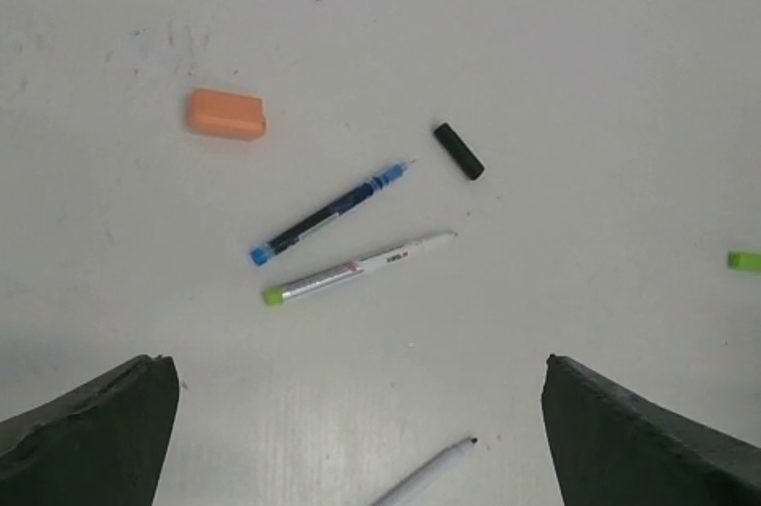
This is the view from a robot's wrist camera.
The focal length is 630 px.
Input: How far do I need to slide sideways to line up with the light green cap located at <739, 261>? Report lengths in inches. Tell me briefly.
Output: 11.4in to the right, approximately.
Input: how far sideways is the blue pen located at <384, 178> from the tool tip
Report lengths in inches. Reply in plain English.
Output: Roughly 0.6in to the right for the blue pen located at <384, 178>.
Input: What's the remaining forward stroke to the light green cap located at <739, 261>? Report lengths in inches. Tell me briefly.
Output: 9.7in in the pointing direction.
